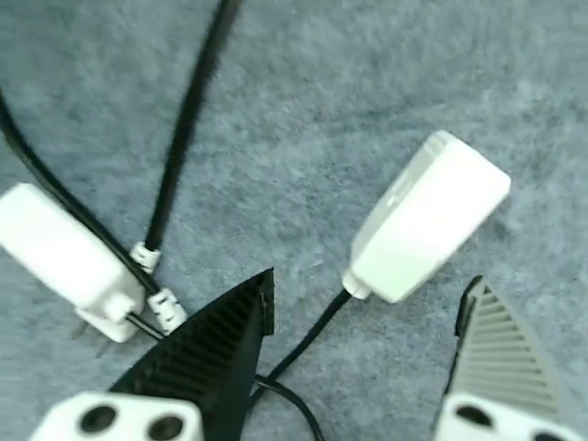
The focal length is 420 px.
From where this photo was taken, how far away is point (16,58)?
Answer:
around 0.142 metres
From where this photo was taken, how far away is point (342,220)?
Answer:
around 0.141 metres
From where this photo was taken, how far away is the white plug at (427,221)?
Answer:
around 0.108 metres
